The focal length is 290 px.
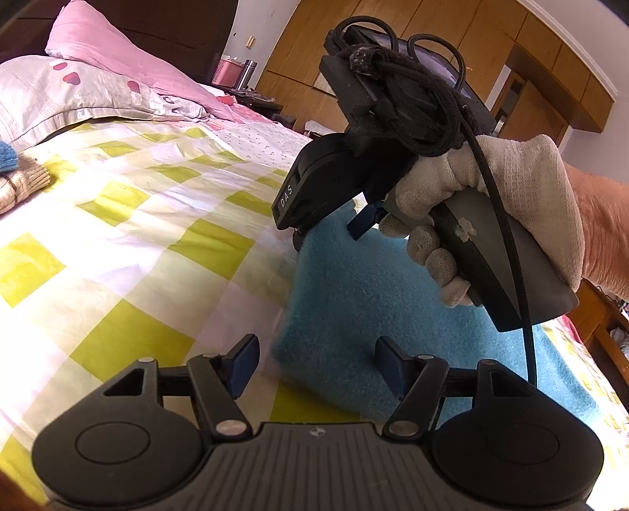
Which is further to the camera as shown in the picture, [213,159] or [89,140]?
[213,159]

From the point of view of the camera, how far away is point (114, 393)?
6.8 cm

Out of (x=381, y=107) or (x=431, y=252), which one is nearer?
(x=381, y=107)

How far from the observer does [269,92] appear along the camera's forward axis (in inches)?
79.07

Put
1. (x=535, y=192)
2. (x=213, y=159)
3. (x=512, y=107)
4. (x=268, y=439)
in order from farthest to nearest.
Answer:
(x=512, y=107), (x=213, y=159), (x=535, y=192), (x=268, y=439)

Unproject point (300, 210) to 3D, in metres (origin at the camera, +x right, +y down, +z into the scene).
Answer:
(-0.011, -0.042, 0.191)

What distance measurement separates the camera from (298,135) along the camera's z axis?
113.8 centimetres

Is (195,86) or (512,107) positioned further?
(512,107)

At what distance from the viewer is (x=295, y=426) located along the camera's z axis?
0.197 ft

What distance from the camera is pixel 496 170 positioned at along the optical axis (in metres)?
0.101

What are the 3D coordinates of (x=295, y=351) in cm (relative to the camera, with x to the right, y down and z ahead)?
(-1.1, 4.2, 15.3)

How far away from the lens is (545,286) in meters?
0.100

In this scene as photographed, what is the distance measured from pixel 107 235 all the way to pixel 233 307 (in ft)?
0.393

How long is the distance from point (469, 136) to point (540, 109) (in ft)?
10.732

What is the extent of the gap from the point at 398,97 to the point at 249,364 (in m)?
0.133

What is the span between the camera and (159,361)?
0.136 meters

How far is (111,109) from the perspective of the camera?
1.128 ft

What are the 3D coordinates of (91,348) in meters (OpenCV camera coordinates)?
(-0.120, 0.040, 0.118)

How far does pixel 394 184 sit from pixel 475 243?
0.214 ft

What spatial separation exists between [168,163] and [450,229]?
339mm

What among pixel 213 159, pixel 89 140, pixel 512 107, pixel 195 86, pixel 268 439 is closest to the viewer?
pixel 268 439

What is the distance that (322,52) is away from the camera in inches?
70.30

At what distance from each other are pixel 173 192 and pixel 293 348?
211 mm
